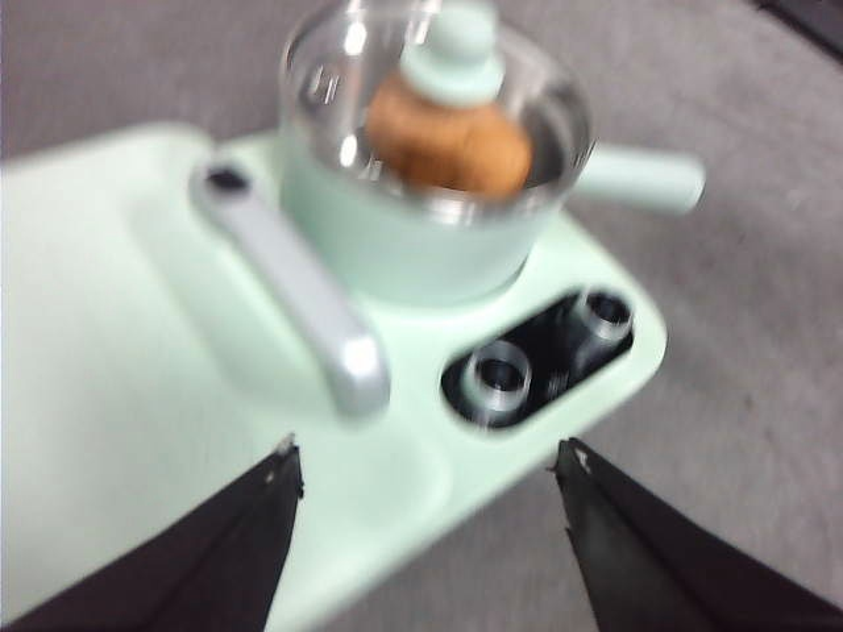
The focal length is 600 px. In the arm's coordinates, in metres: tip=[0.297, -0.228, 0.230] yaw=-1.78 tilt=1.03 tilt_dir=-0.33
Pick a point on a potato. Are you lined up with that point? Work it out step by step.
Potato: pixel (448, 138)
Spot straight below the gripper: (373, 580)
Gap right in the image ≈ 0.021 m
Gap up in the image ≈ 0.191 m
Image right, in the arm's axes = (cos(yaw), sin(yaw)) = (cos(-1.78), sin(-1.78)) = (-0.208, -0.978)
Image up, in the arm's axes = (-sin(yaw), cos(yaw)) = (0.978, -0.208)
Move = gap right * image right + gap up * image up = 0.021 * (-0.208, -0.978) + 0.191 * (0.978, -0.208) = (0.182, -0.060) m
Goal = tip + move = (0.297, -0.228) + (0.182, -0.060) = (0.479, -0.288) m
Distance to move = sqrt(0.182^2 + (-0.060)^2) = 0.192 m
Lined up (within 0.02 m)? 0.192 >= 0.02, so no
